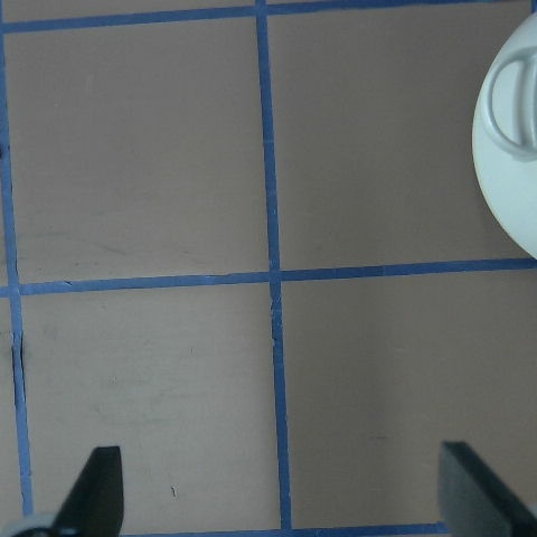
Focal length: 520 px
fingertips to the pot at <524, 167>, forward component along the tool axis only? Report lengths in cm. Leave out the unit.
21.1

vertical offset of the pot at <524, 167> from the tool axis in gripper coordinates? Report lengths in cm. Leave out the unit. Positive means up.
10.8

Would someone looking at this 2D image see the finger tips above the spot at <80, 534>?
yes

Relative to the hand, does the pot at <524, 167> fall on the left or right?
right

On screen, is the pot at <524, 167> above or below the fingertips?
above

